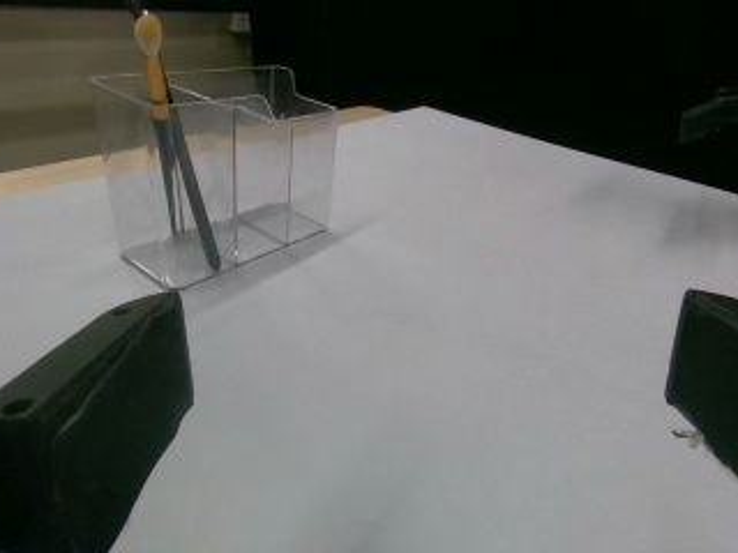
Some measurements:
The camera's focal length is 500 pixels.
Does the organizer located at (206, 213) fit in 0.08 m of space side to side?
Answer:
No
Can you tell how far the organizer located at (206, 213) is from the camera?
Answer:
Approx. 26.5 cm
